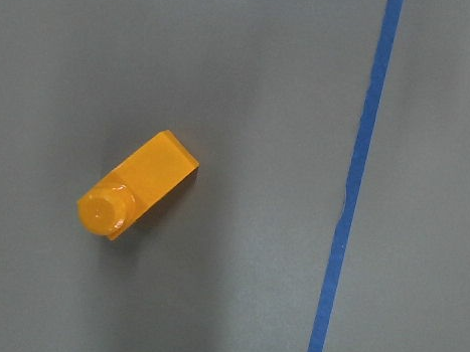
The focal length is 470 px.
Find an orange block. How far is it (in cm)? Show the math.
Position in the image: (156, 168)
Endpoints: (87, 227), (182, 145)
Span in the image = sqrt((182 - 87)**2 + (227 - 145)**2) = 125 px
Real span ~ 7.3 cm
Distance = focal length * real span / span in the image = 470 * 7.3 / 125 = 27.4 cm
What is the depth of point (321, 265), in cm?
31.4
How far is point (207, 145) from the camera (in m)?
0.307
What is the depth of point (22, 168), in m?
0.306
